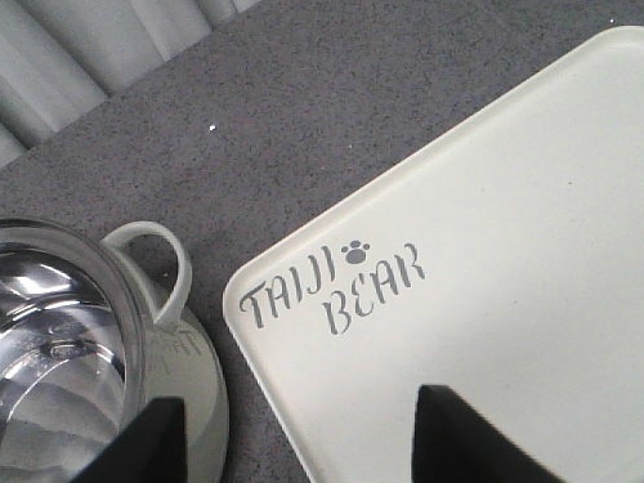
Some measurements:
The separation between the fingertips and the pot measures 38.6 cm.
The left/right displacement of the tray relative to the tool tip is 16.1 cm right.
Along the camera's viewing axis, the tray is 42.8 cm out.
